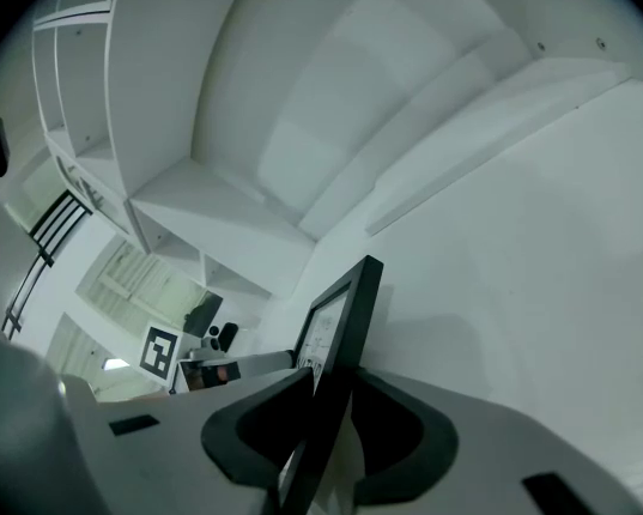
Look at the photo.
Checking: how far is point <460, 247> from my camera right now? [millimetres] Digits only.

122

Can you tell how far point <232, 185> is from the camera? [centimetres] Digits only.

55.0

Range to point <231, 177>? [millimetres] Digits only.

535

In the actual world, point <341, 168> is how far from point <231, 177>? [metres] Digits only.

0.355

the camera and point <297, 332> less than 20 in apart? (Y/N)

Y

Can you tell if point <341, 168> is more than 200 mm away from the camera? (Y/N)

Y

